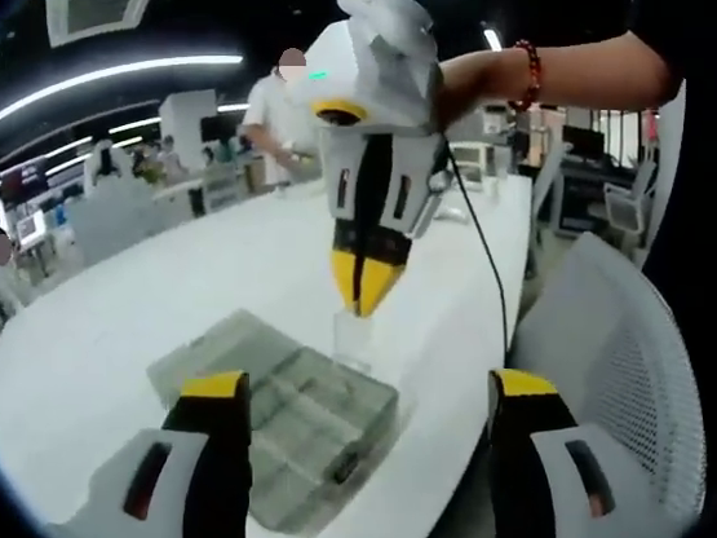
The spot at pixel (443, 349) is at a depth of 315 mm.
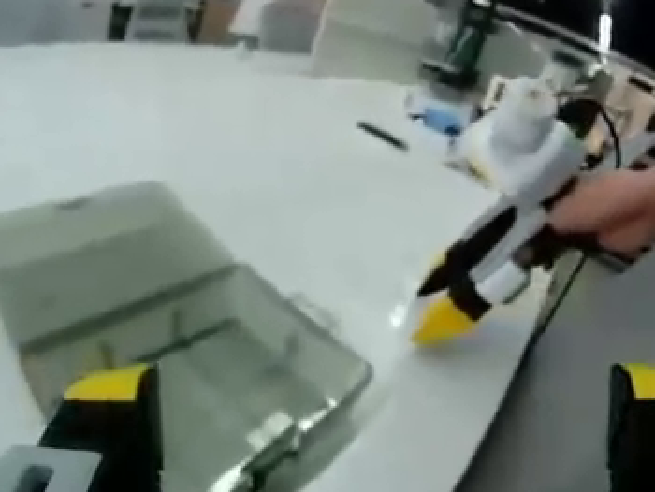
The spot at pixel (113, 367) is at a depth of 207 mm.
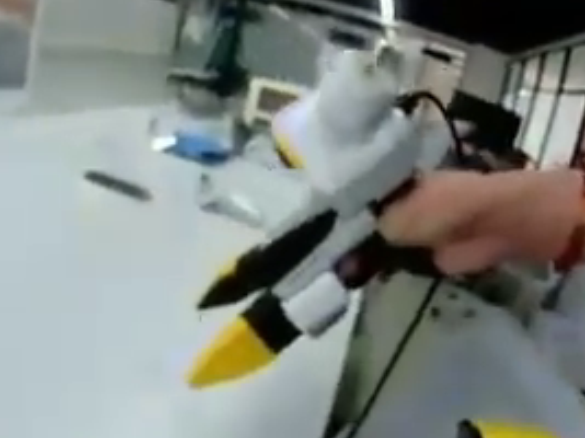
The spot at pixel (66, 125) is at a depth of 972 mm.
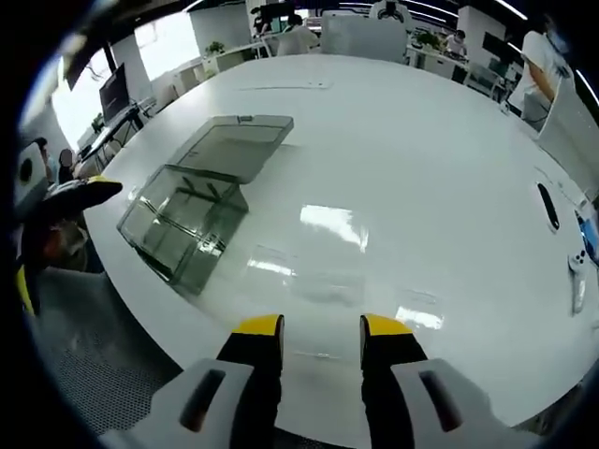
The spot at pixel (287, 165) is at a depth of 248 mm.
